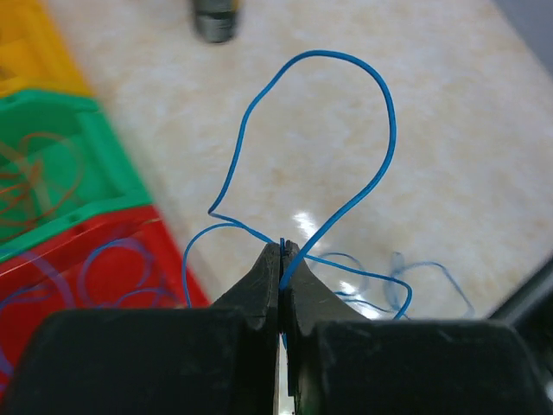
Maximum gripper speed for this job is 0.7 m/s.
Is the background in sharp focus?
No, it is blurry.

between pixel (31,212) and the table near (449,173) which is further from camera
The table near (449,173).

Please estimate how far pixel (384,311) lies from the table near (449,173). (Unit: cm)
19.3 cm.

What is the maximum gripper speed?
0.7 m/s

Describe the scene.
A black gripper holds a looped blue cord above a pale, speckled surface. Yellow, green and red bins sit on the left, and the green and red ones have thin strands inside. Another blue strand lies blurred on the surface below.

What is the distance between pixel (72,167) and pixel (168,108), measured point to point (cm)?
11.6 cm.

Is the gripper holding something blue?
Yes, it is holding a thin blue cord or wire.

